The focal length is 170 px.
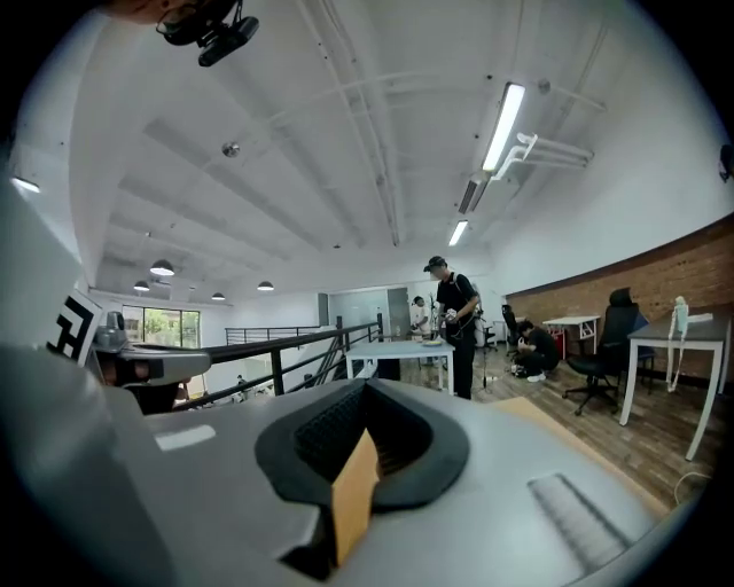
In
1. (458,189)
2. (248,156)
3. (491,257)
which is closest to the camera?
(248,156)

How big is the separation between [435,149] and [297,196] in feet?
8.366

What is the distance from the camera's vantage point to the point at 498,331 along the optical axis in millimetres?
3998

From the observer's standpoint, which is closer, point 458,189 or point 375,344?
point 375,344

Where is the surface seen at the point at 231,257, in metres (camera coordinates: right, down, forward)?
(-4.450, -1.226, 4.767)

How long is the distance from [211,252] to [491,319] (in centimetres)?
859.7

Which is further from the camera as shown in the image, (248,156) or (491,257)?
(491,257)

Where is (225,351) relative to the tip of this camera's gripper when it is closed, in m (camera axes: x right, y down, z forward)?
(-0.684, 0.226, 0.579)

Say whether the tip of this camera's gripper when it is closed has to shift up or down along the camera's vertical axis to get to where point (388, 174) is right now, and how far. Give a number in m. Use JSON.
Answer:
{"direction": "up", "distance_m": 1.930}

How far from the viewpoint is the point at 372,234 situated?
15.530 ft

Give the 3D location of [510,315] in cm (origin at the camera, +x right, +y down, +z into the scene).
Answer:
(272.6, 40.2, 268.4)

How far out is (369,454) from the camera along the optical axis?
360 millimetres

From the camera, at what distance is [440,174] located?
241.9 cm

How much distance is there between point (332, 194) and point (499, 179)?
9.187 ft

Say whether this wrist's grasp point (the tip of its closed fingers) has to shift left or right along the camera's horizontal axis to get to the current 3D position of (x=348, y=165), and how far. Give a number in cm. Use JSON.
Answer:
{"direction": "left", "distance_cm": 28.2}

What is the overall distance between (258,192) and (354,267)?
3446 mm

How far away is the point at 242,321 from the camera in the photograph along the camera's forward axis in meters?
6.094

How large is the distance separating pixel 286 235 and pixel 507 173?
484.5 cm

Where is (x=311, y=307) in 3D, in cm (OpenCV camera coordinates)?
(-184.6, 44.7, 563.0)

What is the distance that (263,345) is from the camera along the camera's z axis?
0.930 m

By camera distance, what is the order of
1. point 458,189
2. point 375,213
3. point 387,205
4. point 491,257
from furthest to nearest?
point 491,257
point 375,213
point 387,205
point 458,189

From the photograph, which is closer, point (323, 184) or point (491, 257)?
point (323, 184)

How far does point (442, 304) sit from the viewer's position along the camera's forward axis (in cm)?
197.9

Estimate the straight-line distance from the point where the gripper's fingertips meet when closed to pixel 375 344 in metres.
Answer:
2.398

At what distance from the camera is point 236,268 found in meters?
5.399

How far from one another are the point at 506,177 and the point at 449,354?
2.466m

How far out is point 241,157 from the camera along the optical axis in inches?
72.50
